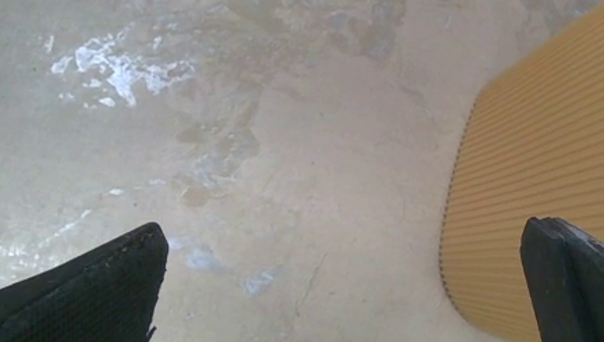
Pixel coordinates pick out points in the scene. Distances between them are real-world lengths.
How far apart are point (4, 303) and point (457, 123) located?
355mm

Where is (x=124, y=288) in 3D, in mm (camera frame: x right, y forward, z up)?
(-35, 129, -23)

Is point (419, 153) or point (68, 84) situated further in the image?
point (419, 153)

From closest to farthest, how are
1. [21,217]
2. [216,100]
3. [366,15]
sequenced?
[21,217] < [216,100] < [366,15]

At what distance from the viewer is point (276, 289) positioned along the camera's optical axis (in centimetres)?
37.0

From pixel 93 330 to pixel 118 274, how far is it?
0.042ft

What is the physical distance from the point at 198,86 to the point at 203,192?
0.214 ft

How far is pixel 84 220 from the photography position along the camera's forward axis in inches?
13.89

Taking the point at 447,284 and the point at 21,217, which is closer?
the point at 21,217

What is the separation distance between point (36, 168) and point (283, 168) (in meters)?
0.14

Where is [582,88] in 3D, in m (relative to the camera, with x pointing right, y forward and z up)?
(0.132, 0.264, 0.039)

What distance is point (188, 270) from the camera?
14.22 inches

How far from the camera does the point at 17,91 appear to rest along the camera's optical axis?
1.162 feet

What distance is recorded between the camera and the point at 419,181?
402 millimetres

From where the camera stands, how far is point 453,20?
42.5cm

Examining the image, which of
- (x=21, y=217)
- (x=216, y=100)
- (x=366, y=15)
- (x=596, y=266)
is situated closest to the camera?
(x=596, y=266)

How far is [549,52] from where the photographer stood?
317 mm

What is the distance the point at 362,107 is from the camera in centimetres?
39.9

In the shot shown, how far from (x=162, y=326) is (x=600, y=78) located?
0.27 metres

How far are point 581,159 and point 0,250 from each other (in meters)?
0.30

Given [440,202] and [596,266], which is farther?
[440,202]

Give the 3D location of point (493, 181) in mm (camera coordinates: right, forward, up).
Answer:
(112, 337, -6)

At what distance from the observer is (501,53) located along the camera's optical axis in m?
0.43
